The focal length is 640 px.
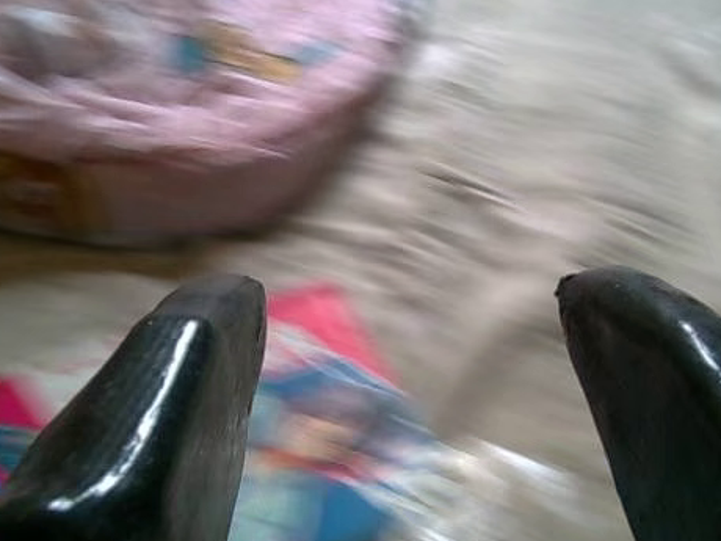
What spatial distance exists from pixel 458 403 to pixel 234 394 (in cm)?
23.3

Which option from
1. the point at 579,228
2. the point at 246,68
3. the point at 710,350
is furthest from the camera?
the point at 246,68

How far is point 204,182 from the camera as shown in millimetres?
379

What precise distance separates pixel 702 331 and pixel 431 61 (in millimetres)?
518

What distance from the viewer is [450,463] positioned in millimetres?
258

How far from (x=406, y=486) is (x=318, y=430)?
49 mm

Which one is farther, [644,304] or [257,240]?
[257,240]

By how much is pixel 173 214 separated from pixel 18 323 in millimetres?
101

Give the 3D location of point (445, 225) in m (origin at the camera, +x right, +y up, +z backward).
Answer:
(0.055, 0.028, -0.398)

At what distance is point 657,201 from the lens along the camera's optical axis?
0.412m

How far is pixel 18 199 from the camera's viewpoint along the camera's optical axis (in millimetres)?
381

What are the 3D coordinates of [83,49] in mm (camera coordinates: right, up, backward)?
(-192, 154, -456)

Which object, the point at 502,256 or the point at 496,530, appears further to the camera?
the point at 502,256

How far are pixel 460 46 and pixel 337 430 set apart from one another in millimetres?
421

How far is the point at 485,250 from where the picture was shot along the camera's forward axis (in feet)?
1.245

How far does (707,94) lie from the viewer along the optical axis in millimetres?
514

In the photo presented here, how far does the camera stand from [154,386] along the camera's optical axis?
64 mm

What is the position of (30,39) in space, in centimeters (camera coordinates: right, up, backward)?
(-21.7, 15.2, -43.2)

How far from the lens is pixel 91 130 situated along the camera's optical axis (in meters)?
0.375

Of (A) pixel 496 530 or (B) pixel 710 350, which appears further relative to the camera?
(A) pixel 496 530

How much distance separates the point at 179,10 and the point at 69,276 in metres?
0.290

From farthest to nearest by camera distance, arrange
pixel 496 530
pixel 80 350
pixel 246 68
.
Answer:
pixel 246 68
pixel 80 350
pixel 496 530

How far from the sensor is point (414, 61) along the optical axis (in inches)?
21.54
